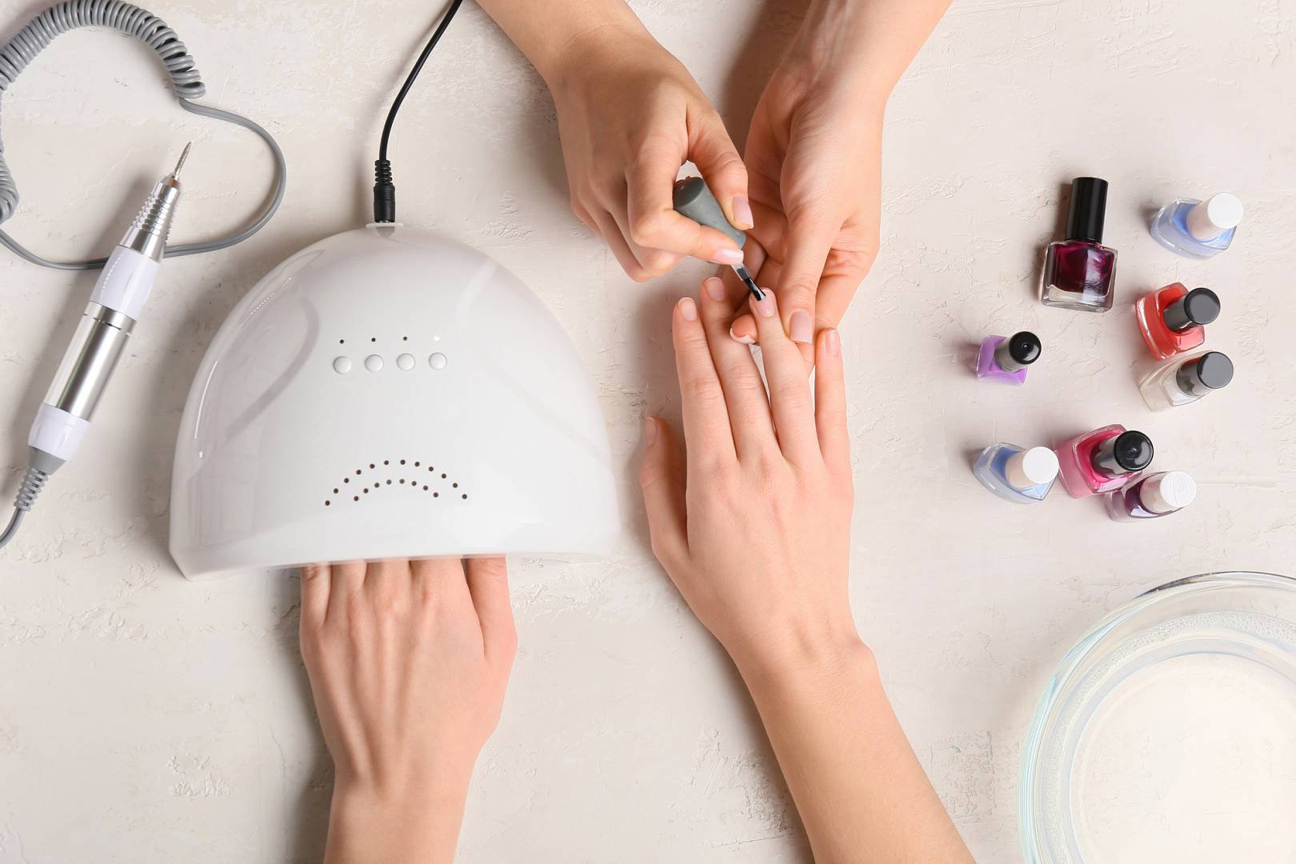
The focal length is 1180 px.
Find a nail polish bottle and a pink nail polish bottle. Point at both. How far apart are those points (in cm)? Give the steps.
Nail polish bottle: at (1081, 254), depth ≈ 56.5 cm
Pink nail polish bottle: at (1102, 460), depth ≈ 54.2 cm
Offset across the image ≈ 9.8 cm
Depth offset = 56.5 - 54.2 = 2.3 cm
Total distance = √(offset across the image² + depth offset²) = √(9.8² + 2.3²) = 10.1 cm
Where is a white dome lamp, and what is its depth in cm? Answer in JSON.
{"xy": [389, 418], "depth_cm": 45.3}
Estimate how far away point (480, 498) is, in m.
0.453
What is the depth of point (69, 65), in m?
0.542
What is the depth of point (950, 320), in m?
0.572
